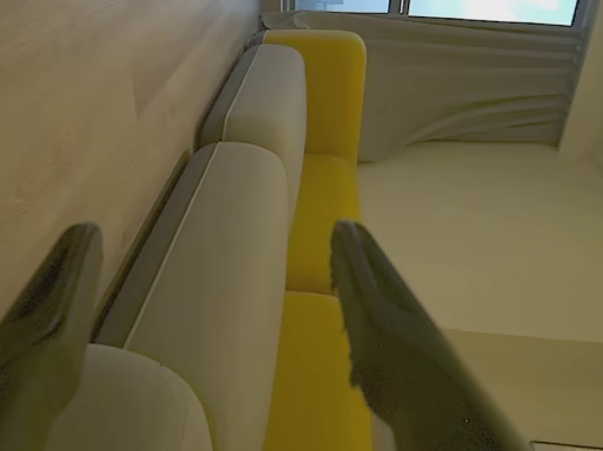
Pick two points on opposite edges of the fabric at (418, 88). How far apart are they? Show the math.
True size: about 79.9 cm
Opposite edges: (415, 142), (423, 23)
Size in the image = sqrt((423 - 415)^2 + (142 - 23)^2) = 119 px
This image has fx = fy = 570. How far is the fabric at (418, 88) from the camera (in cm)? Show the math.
Distance = focal length * true size / size in the image = 570 * 79.9 / 119 = 382.7 cm
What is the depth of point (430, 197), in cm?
346.5
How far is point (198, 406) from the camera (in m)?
0.741
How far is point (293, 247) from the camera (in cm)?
239.1
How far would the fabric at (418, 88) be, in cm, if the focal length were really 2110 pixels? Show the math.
Distance = focal length * true size / size in the image = 2110 * 79.9 / 119 = 1416.7 cm
